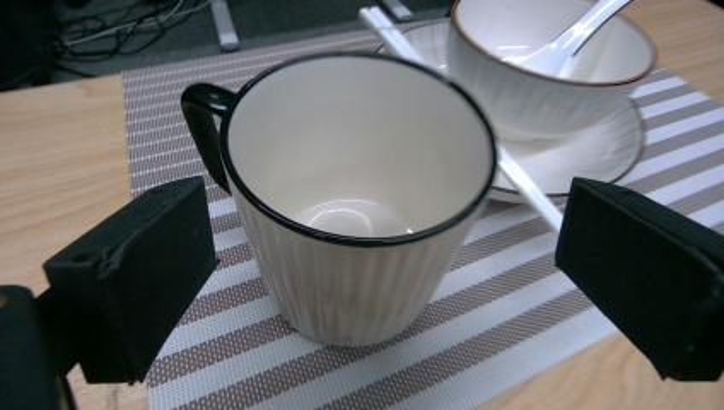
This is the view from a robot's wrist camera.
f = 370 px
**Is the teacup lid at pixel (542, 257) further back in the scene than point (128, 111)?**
not in view

**Give the pixel coordinates of a striped placemat.**
(477, 340)

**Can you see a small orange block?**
no

**Say the depth of point (75, 188). Measure in millimetres.**
approx. 221 mm

**Need depth of point (448, 306) from the camera. Measure in millimetres.**
approx. 190 mm

